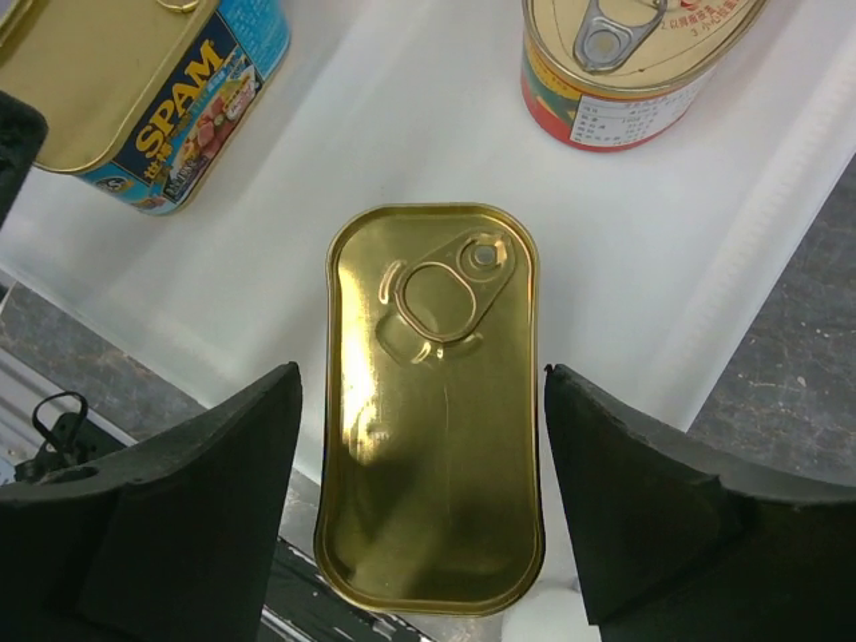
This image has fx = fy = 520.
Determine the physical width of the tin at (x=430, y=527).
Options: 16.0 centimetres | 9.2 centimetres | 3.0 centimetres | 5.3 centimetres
5.3 centimetres
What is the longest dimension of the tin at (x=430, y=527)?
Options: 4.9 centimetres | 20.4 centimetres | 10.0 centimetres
10.0 centimetres
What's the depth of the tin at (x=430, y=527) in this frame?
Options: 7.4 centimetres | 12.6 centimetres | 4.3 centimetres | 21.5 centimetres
12.6 centimetres
